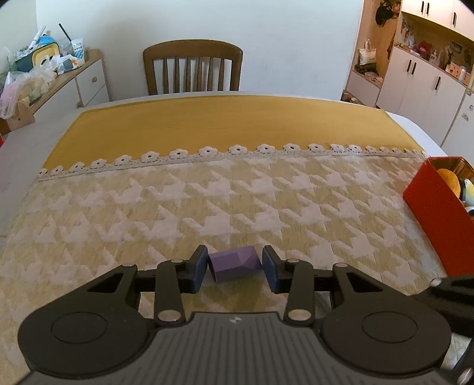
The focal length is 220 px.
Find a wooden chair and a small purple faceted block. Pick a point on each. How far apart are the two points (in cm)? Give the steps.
Wooden chair: pixel (193, 48), depth ≈ 75.5 cm
Small purple faceted block: pixel (234, 263), depth ≈ 13.4 cm
Gap in the image plane ≈ 67.7 cm
Depth gap = 75.5 − 13.4 = 62.1 cm
Straight-line distance = √(gap in the image plane² + depth gap²) = √(67.7² + 62.1²) = 91.9 cm
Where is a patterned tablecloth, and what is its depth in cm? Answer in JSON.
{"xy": [207, 201], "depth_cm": 20.5}
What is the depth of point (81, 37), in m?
0.611
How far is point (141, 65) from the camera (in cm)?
81.4
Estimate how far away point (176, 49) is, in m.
0.760
